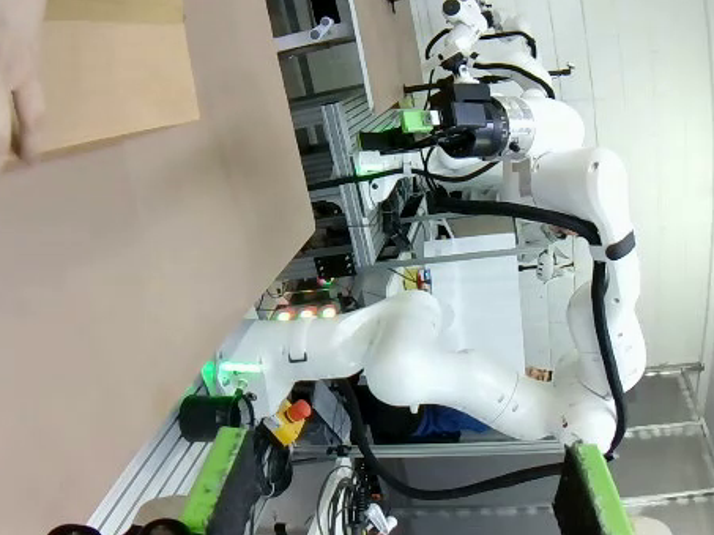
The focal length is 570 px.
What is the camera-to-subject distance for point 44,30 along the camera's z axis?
1.226 ft

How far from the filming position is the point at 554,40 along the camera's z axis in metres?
3.02

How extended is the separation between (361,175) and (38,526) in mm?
1548

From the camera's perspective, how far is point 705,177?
120.01 inches

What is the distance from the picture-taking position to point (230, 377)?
969mm

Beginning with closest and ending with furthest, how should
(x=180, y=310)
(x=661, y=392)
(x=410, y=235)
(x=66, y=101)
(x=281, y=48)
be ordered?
(x=66, y=101), (x=180, y=310), (x=281, y=48), (x=410, y=235), (x=661, y=392)

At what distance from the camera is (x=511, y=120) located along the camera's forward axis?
68.3 cm

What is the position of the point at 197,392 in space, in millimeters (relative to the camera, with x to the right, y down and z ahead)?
(-275, 212, 943)

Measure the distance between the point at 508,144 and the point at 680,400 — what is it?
3.59 meters

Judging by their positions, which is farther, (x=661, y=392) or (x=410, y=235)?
(x=661, y=392)

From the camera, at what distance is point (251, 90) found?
36.20 inches

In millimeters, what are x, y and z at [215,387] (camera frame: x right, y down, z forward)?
(-248, 207, 961)

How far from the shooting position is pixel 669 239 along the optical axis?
328.0 cm

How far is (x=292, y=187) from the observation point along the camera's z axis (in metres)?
1.05

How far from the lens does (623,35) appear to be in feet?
9.47

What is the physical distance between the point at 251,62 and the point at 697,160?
309.7cm

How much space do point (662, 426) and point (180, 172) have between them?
3.59 m

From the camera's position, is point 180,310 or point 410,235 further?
point 410,235

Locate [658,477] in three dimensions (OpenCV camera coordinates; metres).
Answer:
(1.803, 1.229, 2.926)

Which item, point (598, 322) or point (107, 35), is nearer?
point (107, 35)

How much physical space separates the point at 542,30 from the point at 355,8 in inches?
72.67

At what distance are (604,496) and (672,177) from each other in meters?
3.60

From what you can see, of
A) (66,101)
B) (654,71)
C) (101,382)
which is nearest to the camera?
(66,101)
